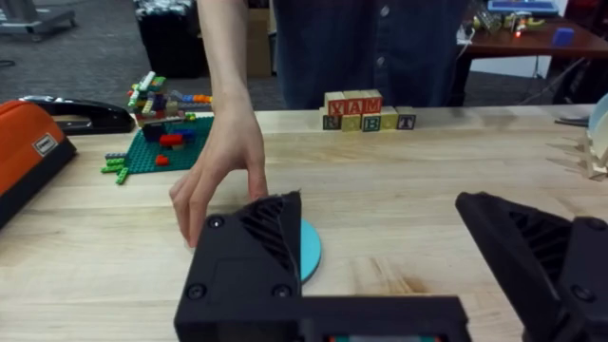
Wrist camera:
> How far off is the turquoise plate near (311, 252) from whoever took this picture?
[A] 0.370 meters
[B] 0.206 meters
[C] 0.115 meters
A
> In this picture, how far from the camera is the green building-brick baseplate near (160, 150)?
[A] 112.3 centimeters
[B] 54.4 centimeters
B
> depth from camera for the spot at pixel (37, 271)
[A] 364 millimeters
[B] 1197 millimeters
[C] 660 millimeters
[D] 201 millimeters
A
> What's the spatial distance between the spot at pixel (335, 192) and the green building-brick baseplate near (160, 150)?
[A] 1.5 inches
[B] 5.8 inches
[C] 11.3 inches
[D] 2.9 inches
C
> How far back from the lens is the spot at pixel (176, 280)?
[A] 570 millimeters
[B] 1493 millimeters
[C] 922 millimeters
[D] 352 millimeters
D
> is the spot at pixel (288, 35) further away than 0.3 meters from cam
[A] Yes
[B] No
A
